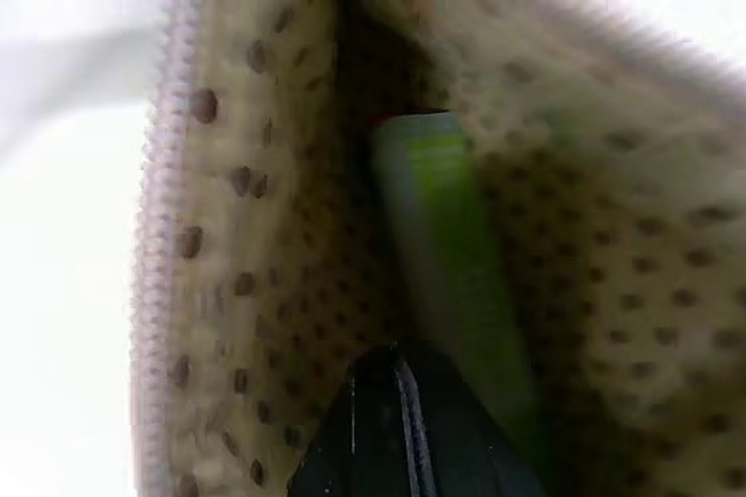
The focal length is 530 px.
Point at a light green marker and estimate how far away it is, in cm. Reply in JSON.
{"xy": [463, 281], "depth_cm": 12.0}
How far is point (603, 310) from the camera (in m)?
0.11
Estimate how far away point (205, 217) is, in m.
0.07
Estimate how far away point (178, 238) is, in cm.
6.2
